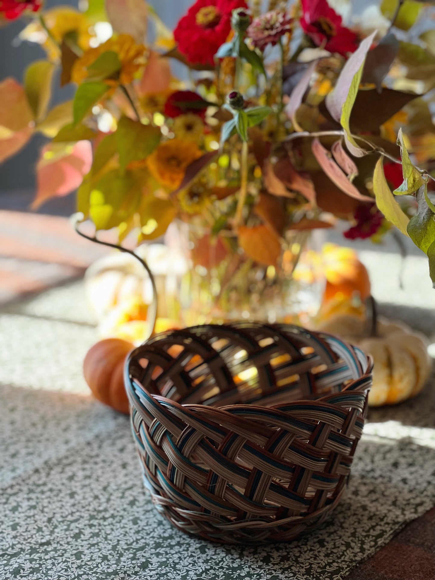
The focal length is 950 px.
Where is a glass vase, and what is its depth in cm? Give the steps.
Pixel: (245, 282)
Endpoints: (185, 273), (321, 293)
Size in the image = sqrt((321 - 185)^2 + (293 - 273)^2) = 137 px
Physical size: about 12.0 cm
Distance = focal length * physical size / size in the image = 950 * 12.0 / 137 = 83.2 cm
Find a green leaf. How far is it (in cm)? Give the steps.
Pixel: (349, 92)
Endpoints: (349, 150), (374, 31)
Size in the image = sqrt((374 - 349)^2 + (150 - 31)^2) = 122 px
Physical size: about 7.3 cm
Distance = focal length * physical size / size in the image = 950 * 7.3 / 122 = 56.8 cm
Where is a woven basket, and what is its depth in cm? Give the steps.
Pixel: (246, 427)
Endpoints: (133, 430), (363, 423)
Size in the image = sqrt((363 - 133)^2 + (430 - 423)^2) = 230 px
Physical size: about 14.5 cm
Distance = focal length * physical size / size in the image = 950 * 14.5 / 230 = 59.9 cm
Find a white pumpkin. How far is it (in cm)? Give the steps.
Pixel: (133, 278)
Endpoints: (86, 293), (185, 262)
Size in the image = sqrt((185 - 86)^2 + (293 - 262)^2) = 104 px
Physical size: about 11.3 cm
Distance = focal length * physical size / size in the image = 950 * 11.3 / 104 = 103.2 cm
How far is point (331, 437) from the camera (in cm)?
58.6
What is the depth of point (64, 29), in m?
0.779
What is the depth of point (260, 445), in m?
0.576
